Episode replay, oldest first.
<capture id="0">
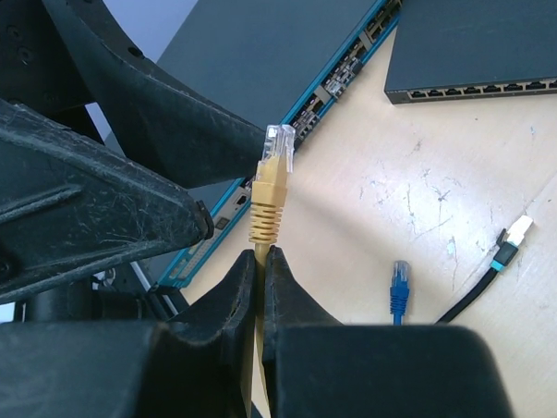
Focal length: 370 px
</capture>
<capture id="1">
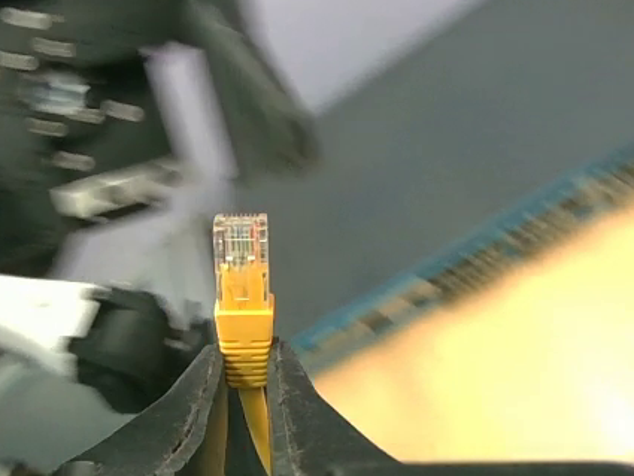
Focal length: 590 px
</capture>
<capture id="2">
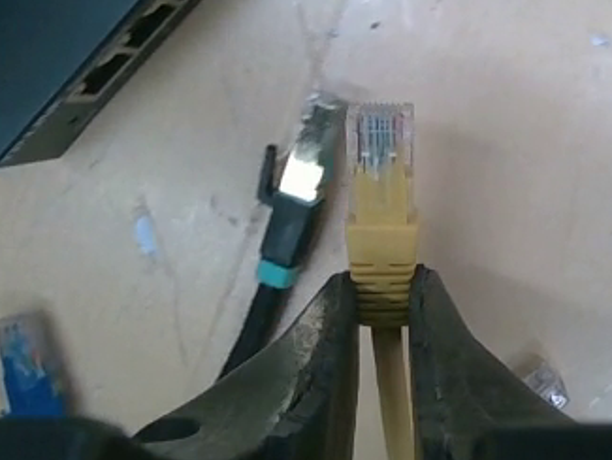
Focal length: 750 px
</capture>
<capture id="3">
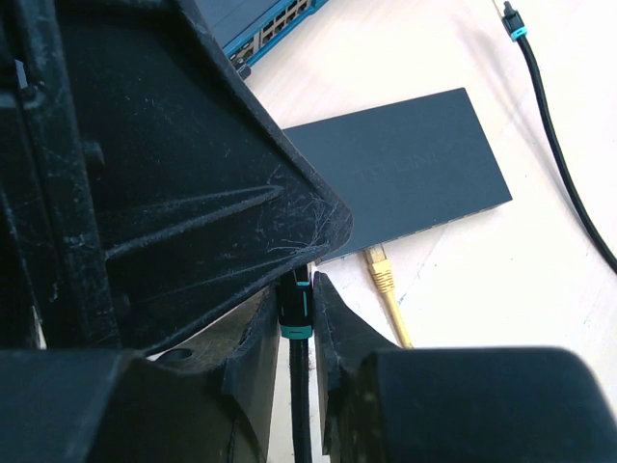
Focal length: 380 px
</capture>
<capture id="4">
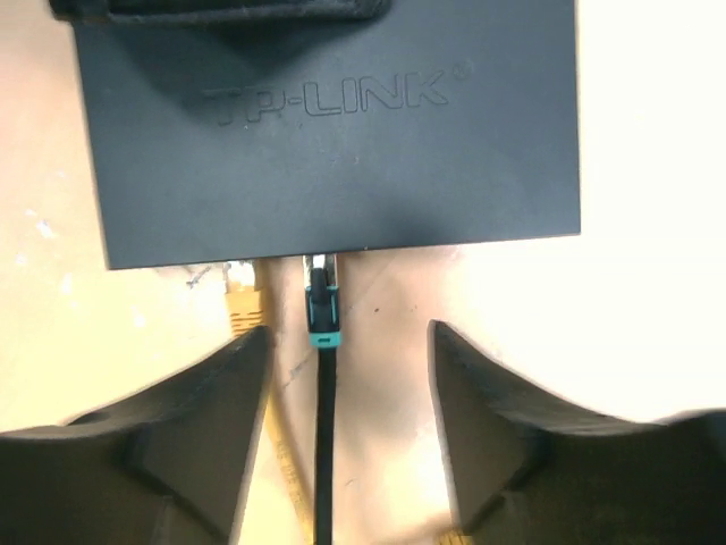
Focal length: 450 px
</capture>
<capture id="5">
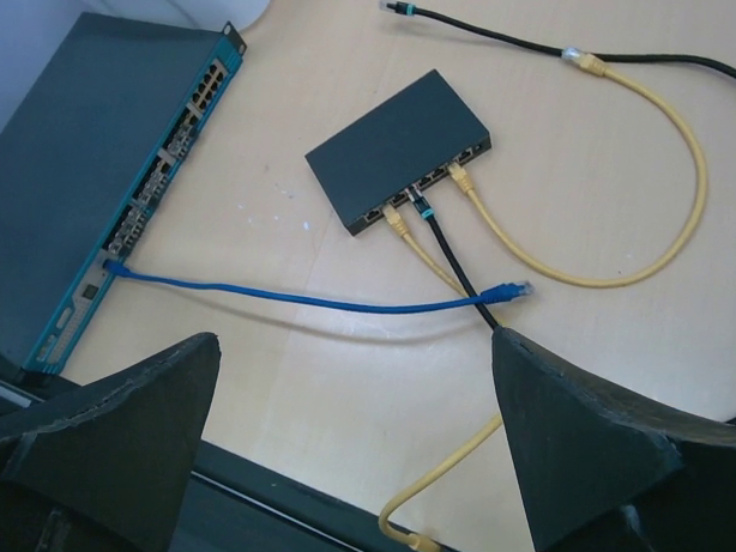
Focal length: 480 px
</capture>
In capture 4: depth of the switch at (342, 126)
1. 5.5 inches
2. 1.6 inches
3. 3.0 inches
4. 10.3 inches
1
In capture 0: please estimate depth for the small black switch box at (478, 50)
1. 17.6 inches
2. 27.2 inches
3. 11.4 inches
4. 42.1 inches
3
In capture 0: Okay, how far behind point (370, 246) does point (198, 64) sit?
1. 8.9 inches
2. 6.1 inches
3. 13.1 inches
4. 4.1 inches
2
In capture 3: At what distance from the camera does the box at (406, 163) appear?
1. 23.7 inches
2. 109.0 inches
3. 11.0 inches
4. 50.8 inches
3
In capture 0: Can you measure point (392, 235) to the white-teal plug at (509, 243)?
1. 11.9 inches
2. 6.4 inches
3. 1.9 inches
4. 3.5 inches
4
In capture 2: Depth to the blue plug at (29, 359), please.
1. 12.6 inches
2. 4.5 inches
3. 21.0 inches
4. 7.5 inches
4
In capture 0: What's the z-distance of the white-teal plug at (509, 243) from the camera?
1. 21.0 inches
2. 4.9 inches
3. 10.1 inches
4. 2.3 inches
3
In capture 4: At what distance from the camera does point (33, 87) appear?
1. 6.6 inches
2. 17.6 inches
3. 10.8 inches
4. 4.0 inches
1
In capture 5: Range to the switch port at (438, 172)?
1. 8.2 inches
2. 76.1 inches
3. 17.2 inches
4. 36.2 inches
3
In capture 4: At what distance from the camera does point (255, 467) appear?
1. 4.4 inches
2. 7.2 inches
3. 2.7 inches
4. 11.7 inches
2
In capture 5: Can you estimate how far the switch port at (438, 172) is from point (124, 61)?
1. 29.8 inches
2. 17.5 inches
2
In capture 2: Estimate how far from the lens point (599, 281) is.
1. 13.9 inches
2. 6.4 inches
2
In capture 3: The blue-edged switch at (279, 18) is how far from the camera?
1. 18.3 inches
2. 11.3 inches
2
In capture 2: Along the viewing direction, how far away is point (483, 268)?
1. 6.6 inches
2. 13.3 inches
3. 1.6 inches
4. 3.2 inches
1
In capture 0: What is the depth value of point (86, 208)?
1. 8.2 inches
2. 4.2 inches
2
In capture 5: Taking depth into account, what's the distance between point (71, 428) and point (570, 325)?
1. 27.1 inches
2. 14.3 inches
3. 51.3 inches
2
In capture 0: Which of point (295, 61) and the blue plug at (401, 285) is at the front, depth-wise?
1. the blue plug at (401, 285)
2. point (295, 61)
1
